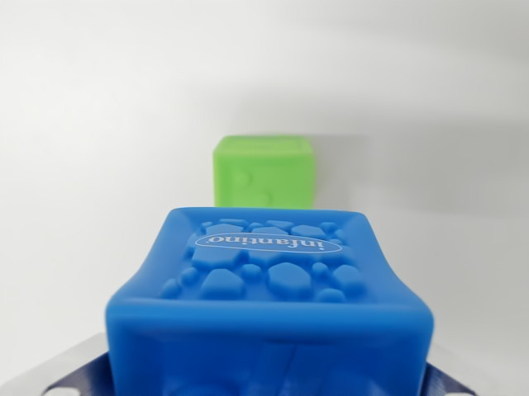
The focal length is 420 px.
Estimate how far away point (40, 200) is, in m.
0.279
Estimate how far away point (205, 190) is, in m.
0.276
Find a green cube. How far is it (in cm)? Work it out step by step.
Pixel: (261, 171)
Edge pixels: (214, 172), (314, 172)
Size in pixels = 314 - 214 = 100 px
Actual size ≈ 5.3 cm
Distance from the camera = focal length × actual size / size in pixels = 420 × 5.3 / 100 = 22.3 cm
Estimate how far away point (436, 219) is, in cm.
28.1
